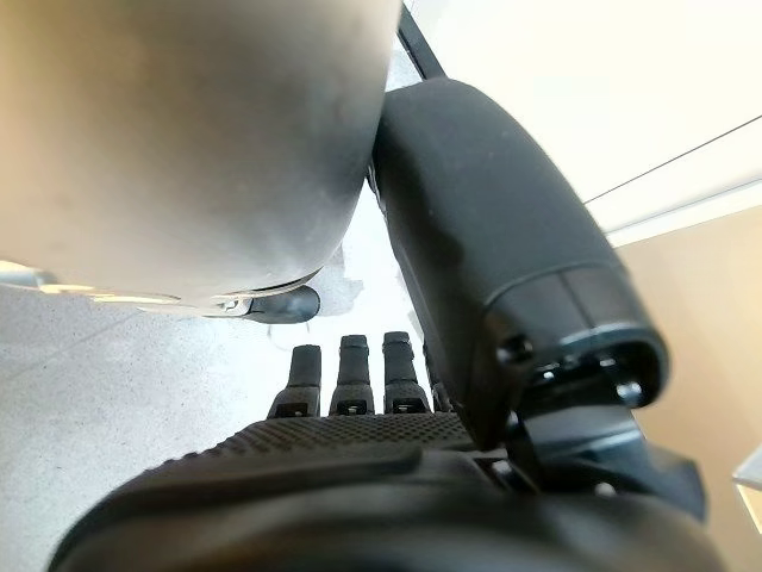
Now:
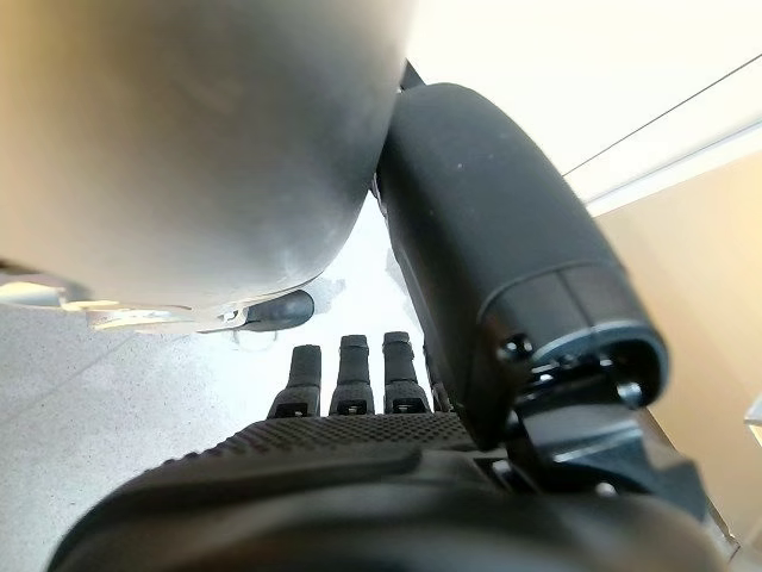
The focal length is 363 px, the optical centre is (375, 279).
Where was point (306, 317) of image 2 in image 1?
[312, 313]
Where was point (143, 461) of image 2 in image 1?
[132, 435]
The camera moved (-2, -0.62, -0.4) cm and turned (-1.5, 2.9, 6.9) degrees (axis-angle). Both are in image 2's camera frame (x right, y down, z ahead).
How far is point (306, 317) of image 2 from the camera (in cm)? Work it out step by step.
Match in image 1: (312, 313)
Lens distortion: small
Corrected for the turn = (312, 313) rotated by (1.5, -2.9, -6.9) degrees = (297, 312)
Parallax in x = 297 - 306 = -9 px, too small to triangulate
Depth: about 73.2 cm
